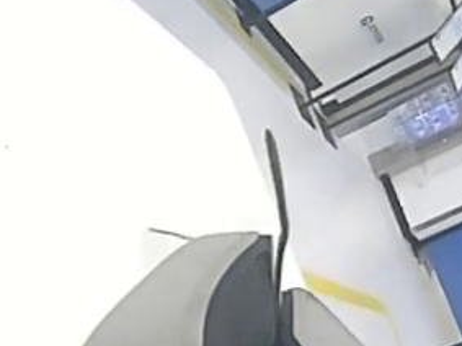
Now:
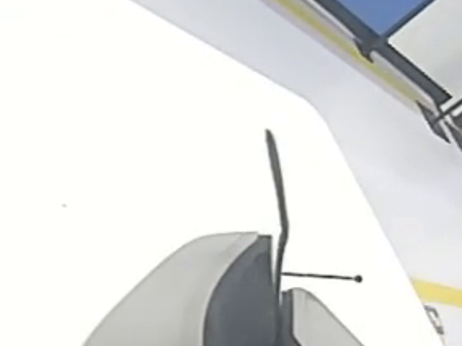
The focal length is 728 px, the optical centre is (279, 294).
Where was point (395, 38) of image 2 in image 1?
[276, 16]
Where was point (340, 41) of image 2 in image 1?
[222, 9]
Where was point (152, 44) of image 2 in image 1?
out of view
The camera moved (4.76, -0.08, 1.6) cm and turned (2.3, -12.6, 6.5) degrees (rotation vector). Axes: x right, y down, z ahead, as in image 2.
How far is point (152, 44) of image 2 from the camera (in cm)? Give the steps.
Match in image 1: out of view, so can't triangulate
Estimated depth ~ 53.3 cm
